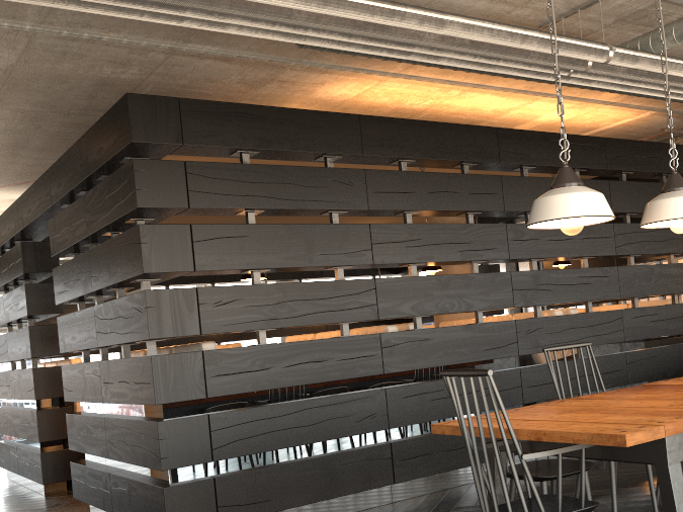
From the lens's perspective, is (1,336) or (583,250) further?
(1,336)

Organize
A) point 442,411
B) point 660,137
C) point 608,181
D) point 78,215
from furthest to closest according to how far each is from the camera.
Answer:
point 660,137
point 608,181
point 78,215
point 442,411

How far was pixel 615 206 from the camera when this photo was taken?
7218 mm

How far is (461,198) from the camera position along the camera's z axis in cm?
646

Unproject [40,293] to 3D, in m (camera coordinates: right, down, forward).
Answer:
(-2.65, 0.37, 8.66)

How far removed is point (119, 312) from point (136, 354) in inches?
51.3

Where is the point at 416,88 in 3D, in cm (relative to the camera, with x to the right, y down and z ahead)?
(60, -133, 682)

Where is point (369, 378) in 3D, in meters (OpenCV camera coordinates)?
(0.20, 0.86, 5.98)

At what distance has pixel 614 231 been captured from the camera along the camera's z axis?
7177mm

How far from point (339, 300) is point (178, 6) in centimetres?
234

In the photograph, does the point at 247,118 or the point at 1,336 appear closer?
the point at 247,118

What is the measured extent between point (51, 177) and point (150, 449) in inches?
111

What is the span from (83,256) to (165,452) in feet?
6.27

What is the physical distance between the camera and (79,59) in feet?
19.5

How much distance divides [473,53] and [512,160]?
2119mm

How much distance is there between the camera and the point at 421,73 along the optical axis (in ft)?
21.1

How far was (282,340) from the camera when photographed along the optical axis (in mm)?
16858

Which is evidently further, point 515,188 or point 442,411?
point 515,188

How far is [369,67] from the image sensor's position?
626 centimetres

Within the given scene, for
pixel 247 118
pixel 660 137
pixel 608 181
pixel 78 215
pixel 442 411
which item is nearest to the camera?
pixel 247 118

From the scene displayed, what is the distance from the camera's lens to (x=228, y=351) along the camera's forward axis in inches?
217

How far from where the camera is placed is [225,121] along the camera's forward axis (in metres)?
5.70

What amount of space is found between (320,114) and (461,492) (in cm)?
282
